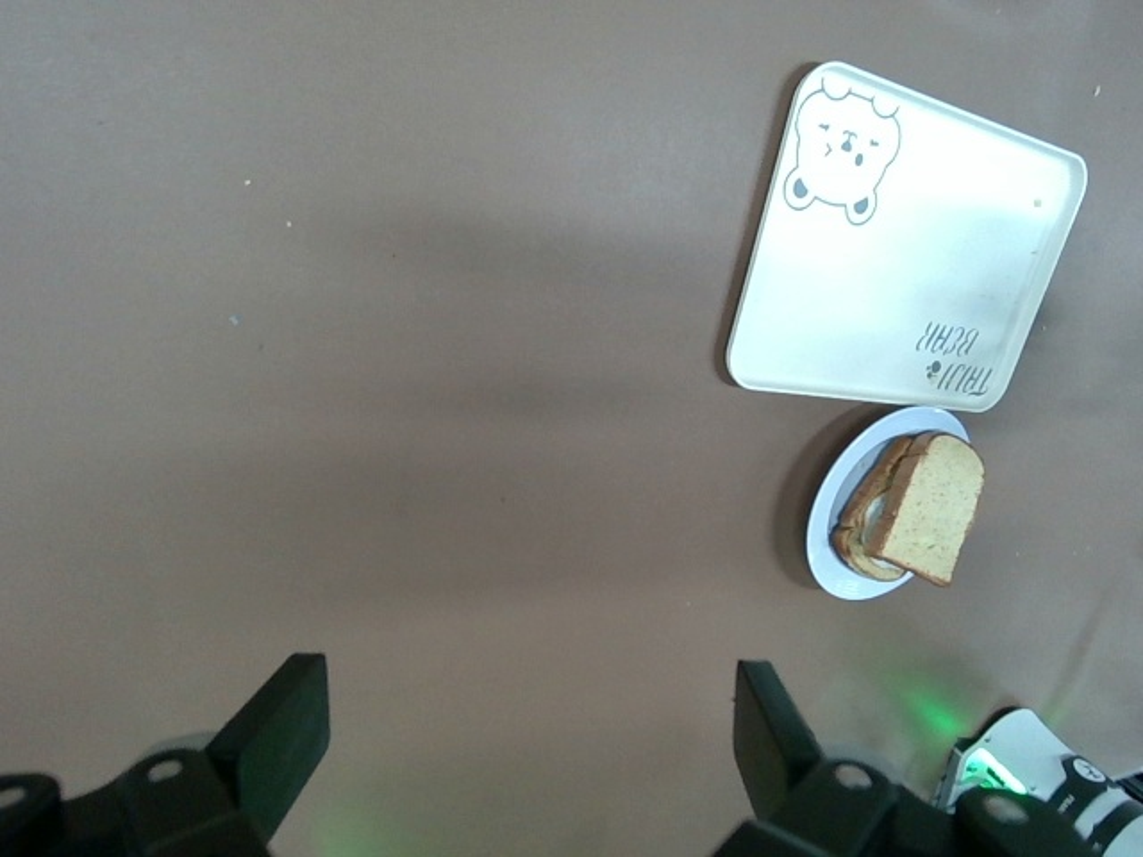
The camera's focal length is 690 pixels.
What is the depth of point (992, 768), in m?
0.99
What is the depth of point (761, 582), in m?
0.72
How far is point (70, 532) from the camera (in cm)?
44.5
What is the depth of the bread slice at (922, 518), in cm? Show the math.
Physical size ≈ 13.7 cm
Edge pixels: (903, 567), (954, 437)
Apparent size = √((954 - 903)² + (567 - 437)²) = 140 px
Depth = focal length × physical size / apparent size = 690 × 13.7 / 140 = 67.5 cm
